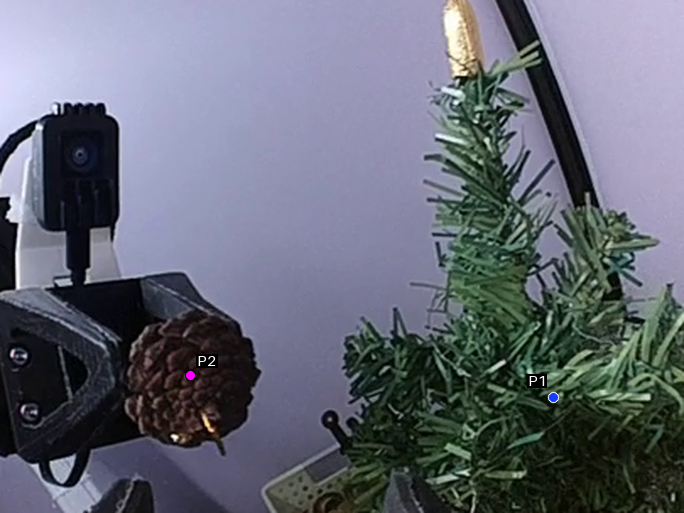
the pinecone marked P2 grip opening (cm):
3.6
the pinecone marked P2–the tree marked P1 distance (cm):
11.1
